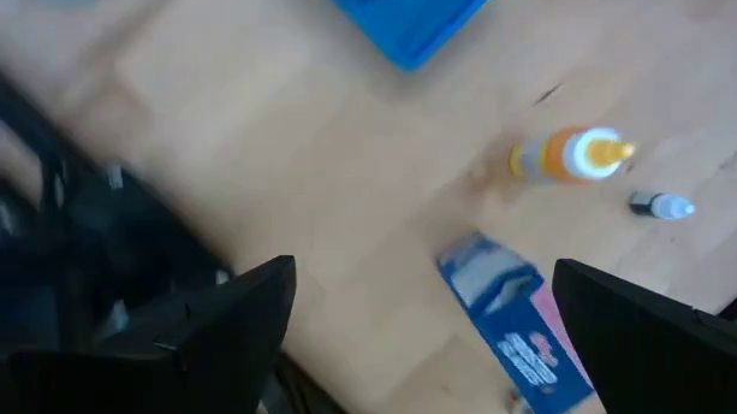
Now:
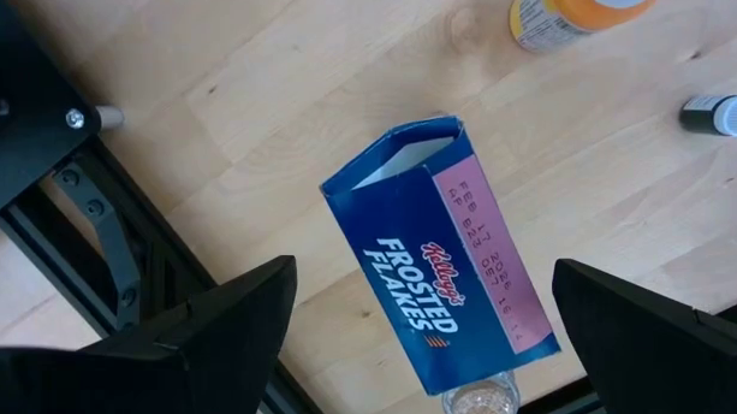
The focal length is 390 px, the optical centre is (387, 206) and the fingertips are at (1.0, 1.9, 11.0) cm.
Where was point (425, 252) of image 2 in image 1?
[531, 338]
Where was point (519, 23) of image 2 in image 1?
[519, 171]
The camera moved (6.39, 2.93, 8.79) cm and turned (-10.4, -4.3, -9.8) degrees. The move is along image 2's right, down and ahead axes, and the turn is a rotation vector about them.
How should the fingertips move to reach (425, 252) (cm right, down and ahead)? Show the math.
In image 1: (531, 338)
Lens distortion: small
Corrected for the turn = (531, 338) rotated by (10.4, 4.3, 9.8) degrees = (539, 290)
Disparity in x = 539 - 425 = 114 px
Pixels from centre = 539 - 387 = 152 px
Depth = (focal length × move right - pixels from centre × move ahead) / disparity = (390 × 6.39 - 152 × 8.79) / 114 = (2492.1 - 1336.08) / 114 = 1156.02 / 114 = 10.1 cm
Right of the camera = (x - centre x) × depth / focal length = (425 - 387) × 10.1 / 390 = 1.0 cm
Down from the camera = (y - centre y) × depth / focal length = (252 - 206) × 10.1 / 390 = 1.2 cm
Offset = (right, down, depth) - fingertips = (1.0, 1.2, 10.1) - (1.0, 1.9, 11.0) = (0.0, -0.7, -0.9) cm
Between the fingers? yes
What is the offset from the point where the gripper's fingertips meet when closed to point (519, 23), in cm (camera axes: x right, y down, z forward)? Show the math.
In image 1: (519, 171)
Lens distortion: small
Corrected for the turn = (519, 171) rotated by (10.4, 4.3, 9.8) degrees = (567, 123)
Disparity in y = 123 - 23 = 100 px
Pixels from centre = 123 - 206 = -83 px
Depth = (focal length × move down - pixels from centre × move ahead) / disparity = (390 × 2.93 - (-83) × 8.79) / 100 = (1142.7 - (-729.57)) / 100 = 1872.27 / 100 = 18.7 cm
Right of the camera = (x - centre x) × depth / focal length = (519 - 387) × 18.7 / 390 = 6.3 cm
Down from the camera = (y - centre y) × depth / focal length = (23 - 206) × 18.7 / 390 = -8.8 cm
Offset = (right, down, depth) - fingertips = (6.3, -8.8, 18.7) - (1.0, 1.9, 11.0) = (5.3, -10.7, 7.7) cm
Between the fingers? no
